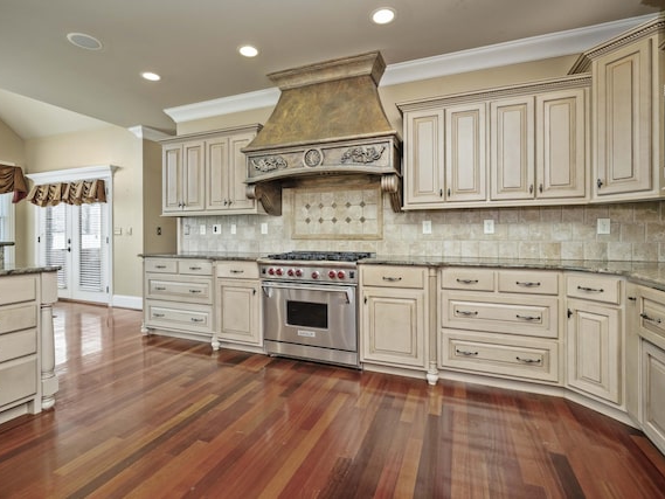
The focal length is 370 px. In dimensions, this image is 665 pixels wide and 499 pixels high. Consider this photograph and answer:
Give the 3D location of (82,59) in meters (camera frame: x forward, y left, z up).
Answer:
(3.15, 2.21, 1.68)

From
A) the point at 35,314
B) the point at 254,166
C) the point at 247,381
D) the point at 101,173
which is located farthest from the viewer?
the point at 101,173

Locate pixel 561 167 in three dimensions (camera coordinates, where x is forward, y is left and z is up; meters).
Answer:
(2.77, -1.69, 0.60)

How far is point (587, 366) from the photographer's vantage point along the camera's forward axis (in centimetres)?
237

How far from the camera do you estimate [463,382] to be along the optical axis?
2792mm

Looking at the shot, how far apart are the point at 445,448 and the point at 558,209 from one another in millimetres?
2142

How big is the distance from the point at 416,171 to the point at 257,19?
5.49ft

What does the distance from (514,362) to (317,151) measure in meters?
2.25

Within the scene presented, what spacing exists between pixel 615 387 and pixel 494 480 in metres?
1.10

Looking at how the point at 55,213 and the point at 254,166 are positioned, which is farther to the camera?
the point at 55,213

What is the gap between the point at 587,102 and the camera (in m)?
2.68

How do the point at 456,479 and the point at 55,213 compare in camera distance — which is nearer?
the point at 456,479

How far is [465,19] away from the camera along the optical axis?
8.83 feet

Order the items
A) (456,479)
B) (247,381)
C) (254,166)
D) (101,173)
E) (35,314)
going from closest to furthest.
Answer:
1. (456,479)
2. (35,314)
3. (247,381)
4. (254,166)
5. (101,173)

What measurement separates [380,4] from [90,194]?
536 cm

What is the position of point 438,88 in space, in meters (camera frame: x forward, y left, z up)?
(3.38, -0.96, 1.47)

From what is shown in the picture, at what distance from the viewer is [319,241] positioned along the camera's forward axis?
12.5 ft

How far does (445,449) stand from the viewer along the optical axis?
1.92 meters

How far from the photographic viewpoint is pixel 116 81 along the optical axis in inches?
143

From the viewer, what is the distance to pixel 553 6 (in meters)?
2.56

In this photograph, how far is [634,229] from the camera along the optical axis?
2.84m

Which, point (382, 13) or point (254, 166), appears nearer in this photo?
point (382, 13)

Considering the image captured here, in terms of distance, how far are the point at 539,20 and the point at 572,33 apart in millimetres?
374
